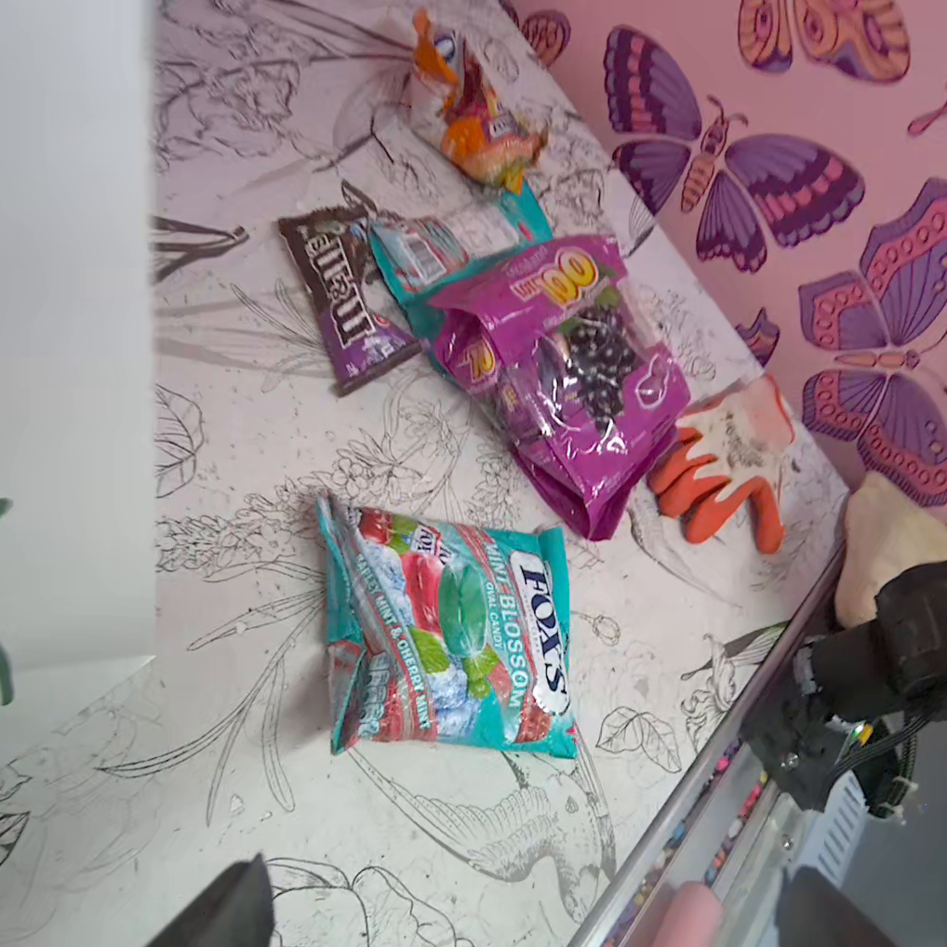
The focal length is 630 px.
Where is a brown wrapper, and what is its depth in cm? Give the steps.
Pixel: (340, 290)
Opposite edges: (320, 209), (379, 375)
Size in pixels = sqrt((379 - 320)^2 + (375 - 209)^2) = 176 px
True size: about 10.9 cm
Depth = focal length * true size / size in pixels = 630 * 10.9 / 176 = 39.0 cm
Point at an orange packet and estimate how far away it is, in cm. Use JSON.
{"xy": [475, 107], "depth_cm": 49.8}
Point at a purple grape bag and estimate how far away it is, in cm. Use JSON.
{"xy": [562, 377], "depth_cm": 39.8}
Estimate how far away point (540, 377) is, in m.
0.40
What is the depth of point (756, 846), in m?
0.41
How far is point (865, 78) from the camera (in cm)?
57.6
